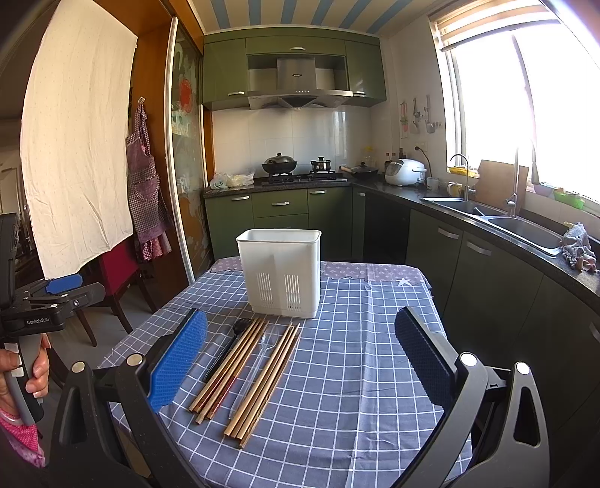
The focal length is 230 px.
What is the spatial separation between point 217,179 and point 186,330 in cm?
213.1

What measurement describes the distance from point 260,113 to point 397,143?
4.643ft

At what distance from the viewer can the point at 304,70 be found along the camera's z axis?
1723 mm

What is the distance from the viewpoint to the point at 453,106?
3.949 feet

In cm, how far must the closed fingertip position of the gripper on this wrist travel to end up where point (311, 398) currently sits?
21.3

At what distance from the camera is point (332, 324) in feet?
1.339

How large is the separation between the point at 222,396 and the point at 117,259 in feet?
4.342

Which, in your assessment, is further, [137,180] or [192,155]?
[192,155]

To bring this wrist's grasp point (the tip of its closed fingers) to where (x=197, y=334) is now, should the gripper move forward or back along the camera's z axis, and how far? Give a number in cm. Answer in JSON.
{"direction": "back", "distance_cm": 2.9}

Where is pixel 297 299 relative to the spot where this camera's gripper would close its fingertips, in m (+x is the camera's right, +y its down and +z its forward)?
(-0.003, 0.057, 0.283)

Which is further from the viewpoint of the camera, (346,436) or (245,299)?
(245,299)

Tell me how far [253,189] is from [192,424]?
5.881 feet

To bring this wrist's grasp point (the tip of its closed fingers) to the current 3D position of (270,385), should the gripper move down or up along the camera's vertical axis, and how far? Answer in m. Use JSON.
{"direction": "down", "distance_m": 0.158}

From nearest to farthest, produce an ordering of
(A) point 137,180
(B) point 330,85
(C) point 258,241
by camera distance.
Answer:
1. (C) point 258,241
2. (A) point 137,180
3. (B) point 330,85

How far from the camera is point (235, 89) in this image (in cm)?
164.7

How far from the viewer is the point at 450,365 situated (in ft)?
0.202

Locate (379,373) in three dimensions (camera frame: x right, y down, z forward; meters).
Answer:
(0.119, 0.185, 0.289)

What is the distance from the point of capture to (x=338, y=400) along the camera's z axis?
255 millimetres

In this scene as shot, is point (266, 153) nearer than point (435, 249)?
No

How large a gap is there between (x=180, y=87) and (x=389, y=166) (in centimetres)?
172.4

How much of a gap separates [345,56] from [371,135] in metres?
0.965

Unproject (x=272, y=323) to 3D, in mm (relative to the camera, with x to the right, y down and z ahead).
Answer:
(-49, 143, 419)

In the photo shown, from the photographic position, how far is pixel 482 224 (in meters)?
0.660

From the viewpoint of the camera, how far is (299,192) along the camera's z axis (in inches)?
74.99

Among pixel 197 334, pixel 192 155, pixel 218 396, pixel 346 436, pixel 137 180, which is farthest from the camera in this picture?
pixel 192 155

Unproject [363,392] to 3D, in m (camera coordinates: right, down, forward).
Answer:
(0.090, 0.197, 0.262)

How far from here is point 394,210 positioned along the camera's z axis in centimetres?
129.6
